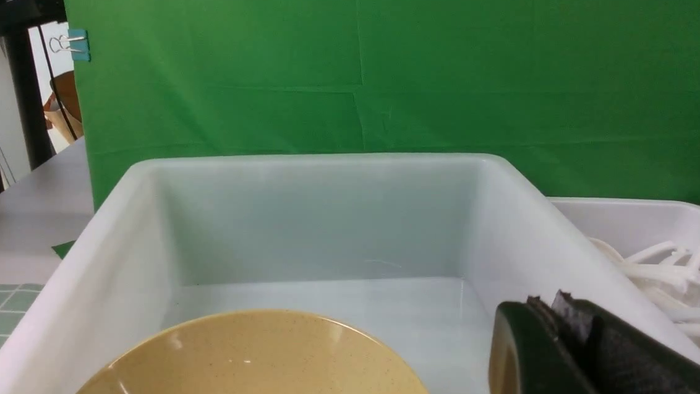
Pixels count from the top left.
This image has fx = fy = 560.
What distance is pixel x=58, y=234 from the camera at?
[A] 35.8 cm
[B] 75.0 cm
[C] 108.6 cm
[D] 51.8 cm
[B]
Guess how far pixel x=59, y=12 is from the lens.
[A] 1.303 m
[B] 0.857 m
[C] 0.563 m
[B]
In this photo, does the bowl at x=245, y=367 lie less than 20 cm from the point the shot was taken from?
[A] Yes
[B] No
[B]
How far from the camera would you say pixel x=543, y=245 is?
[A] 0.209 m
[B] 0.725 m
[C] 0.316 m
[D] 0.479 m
[D]
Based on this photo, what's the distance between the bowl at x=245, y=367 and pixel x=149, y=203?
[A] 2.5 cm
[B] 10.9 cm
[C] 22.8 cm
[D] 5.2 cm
[C]
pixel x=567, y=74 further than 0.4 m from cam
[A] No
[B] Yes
[B]
